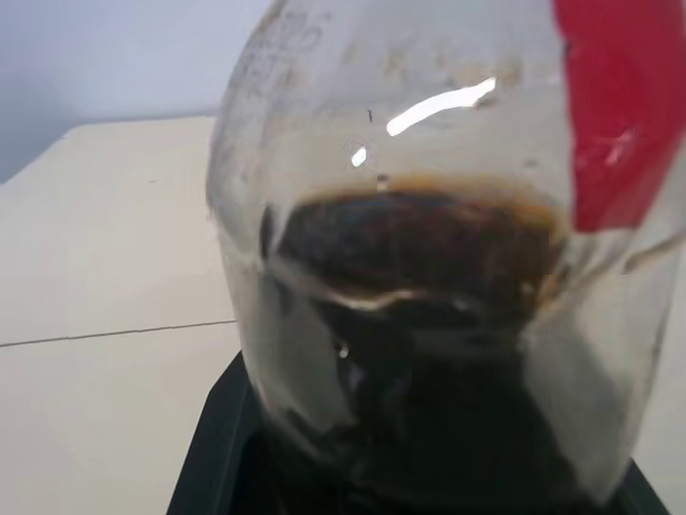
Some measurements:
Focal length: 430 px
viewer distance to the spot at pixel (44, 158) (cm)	52.0
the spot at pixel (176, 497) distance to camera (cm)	5.7
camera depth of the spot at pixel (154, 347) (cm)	24.0
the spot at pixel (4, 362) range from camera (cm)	24.2
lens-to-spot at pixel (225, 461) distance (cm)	6.2
